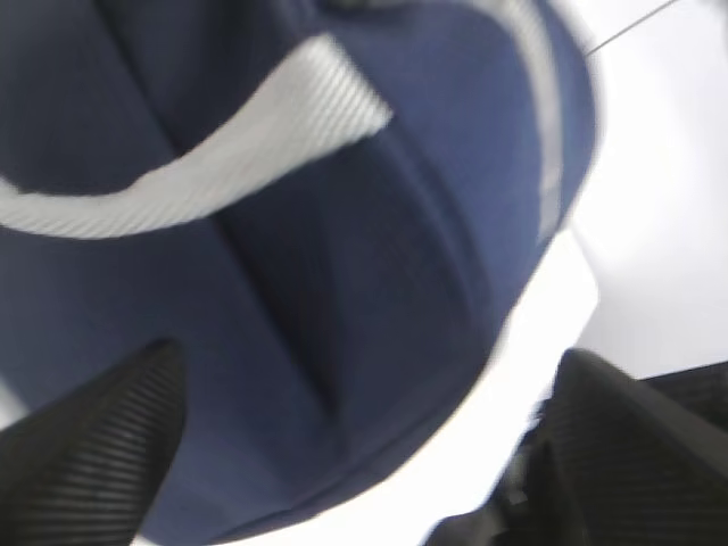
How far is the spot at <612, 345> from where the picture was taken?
660 millimetres.

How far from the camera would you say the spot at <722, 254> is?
597 millimetres.

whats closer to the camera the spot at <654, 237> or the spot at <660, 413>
The spot at <660, 413>.

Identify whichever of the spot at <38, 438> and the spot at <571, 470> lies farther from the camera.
The spot at <571, 470>.

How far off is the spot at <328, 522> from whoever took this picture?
276 millimetres.

